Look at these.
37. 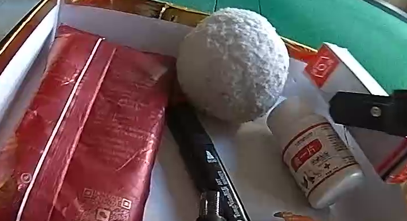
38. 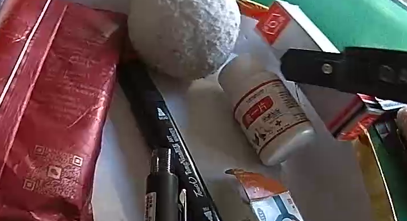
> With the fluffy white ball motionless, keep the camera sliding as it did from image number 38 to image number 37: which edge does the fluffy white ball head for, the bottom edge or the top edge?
The bottom edge.
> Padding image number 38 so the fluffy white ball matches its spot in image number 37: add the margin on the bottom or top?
Top.
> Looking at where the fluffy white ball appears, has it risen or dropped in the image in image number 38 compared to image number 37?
Risen.
